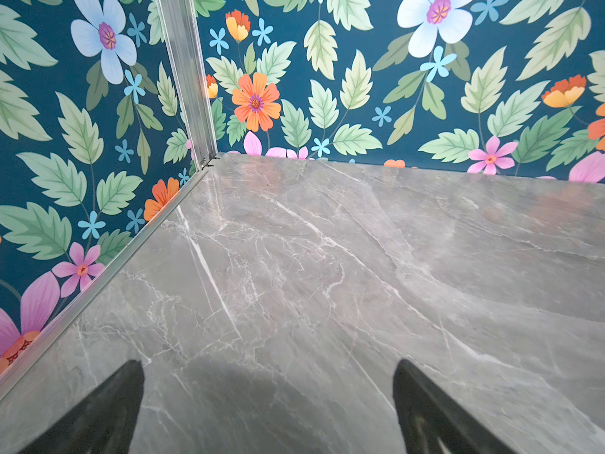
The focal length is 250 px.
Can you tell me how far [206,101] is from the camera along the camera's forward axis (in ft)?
1.438

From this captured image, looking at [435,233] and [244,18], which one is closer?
[435,233]

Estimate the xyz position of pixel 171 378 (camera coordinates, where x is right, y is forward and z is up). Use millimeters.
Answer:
(-94, 169, -101)

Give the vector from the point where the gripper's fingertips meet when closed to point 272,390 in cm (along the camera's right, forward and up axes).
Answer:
(-0.8, 7.7, -5.2)

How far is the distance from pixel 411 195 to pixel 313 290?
0.204 metres

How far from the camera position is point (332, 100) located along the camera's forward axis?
1.352 ft

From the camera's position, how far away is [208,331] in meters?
0.197

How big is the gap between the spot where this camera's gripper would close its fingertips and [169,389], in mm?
119

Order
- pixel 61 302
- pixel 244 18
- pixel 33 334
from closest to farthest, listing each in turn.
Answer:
pixel 33 334 < pixel 61 302 < pixel 244 18

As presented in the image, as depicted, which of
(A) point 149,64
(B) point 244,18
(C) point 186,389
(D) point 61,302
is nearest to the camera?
(C) point 186,389

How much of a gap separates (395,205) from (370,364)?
201 mm

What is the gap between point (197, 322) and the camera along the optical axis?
20.1cm

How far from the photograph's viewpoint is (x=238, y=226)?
29.7 cm

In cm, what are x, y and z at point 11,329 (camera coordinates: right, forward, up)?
(-27.9, 20.6, -9.2)

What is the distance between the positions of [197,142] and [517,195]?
1.620 ft

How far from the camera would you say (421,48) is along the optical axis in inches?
14.32

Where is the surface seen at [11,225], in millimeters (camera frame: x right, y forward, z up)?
(-270, 200, 2)

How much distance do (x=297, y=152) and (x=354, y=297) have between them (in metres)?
0.308

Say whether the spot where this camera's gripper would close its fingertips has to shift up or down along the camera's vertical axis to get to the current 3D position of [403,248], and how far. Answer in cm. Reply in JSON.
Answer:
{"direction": "up", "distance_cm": 3.1}

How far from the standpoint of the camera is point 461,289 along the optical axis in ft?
0.799

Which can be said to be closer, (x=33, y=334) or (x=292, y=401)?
(x=292, y=401)

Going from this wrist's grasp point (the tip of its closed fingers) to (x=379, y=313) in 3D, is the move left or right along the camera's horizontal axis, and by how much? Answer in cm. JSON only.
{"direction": "right", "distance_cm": 7.6}

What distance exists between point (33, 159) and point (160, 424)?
0.840 feet

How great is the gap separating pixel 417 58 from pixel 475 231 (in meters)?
0.231

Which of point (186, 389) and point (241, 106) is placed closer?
point (186, 389)

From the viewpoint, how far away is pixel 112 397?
0.068 meters

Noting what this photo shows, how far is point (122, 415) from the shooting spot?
0.073 m
